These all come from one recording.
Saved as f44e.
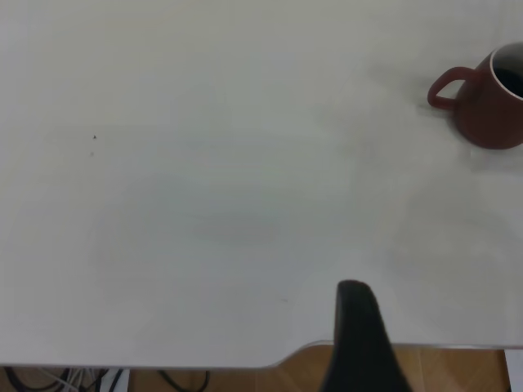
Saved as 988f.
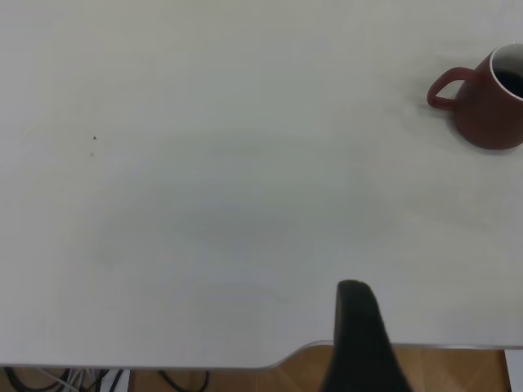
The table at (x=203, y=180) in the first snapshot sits 20.6 inches from the camera.
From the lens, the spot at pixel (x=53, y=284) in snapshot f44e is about 18.3 inches away.
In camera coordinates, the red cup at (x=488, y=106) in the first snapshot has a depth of 20.3 inches.
